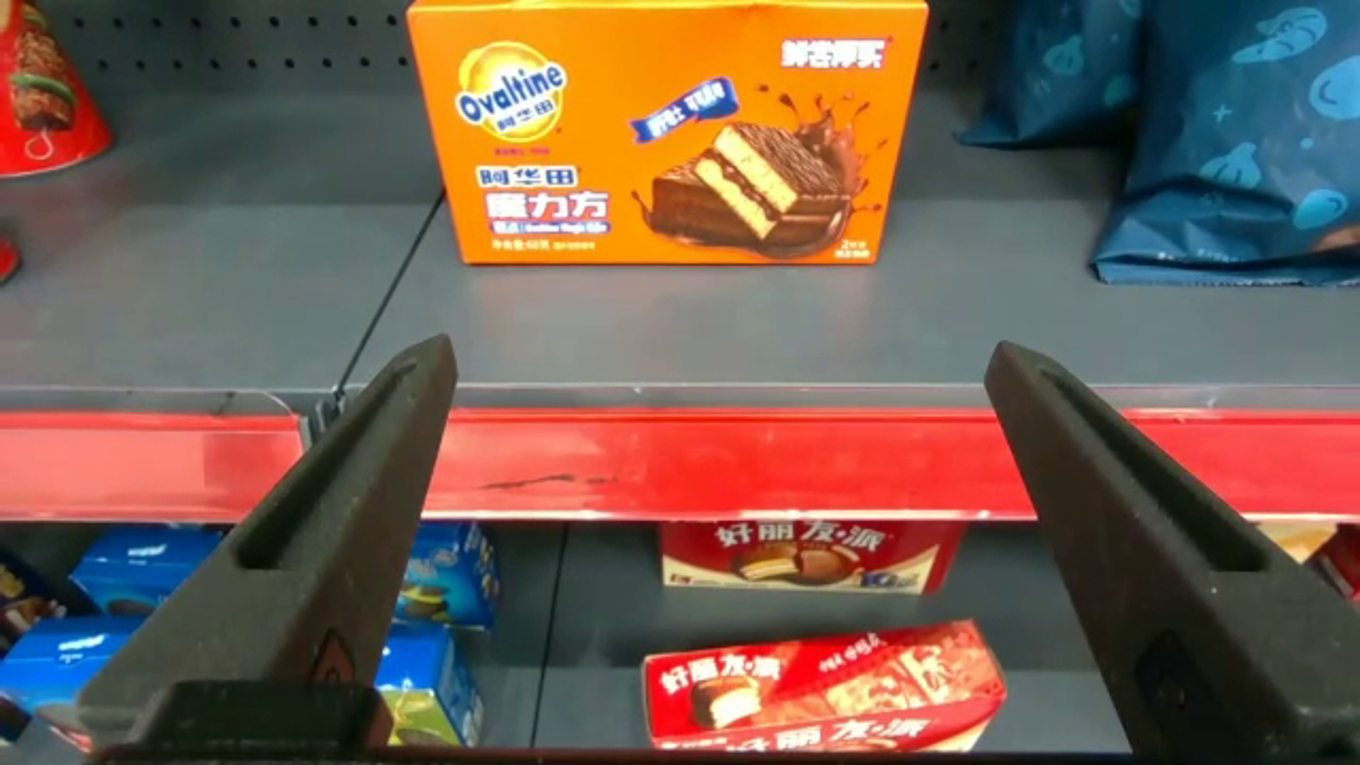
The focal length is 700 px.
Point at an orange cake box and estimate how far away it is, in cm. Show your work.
Pixel: (670, 128)
Edges: (432, 131), (904, 131)
Apparent size = 904 - 432 = 472 px
Real size ~ 18.5 cm
Distance = focal length * real size / apparent size = 700 * 18.5 / 472 = 27.4 cm
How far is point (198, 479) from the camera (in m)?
0.245
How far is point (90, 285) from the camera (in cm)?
29.3
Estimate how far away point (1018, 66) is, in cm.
38.4
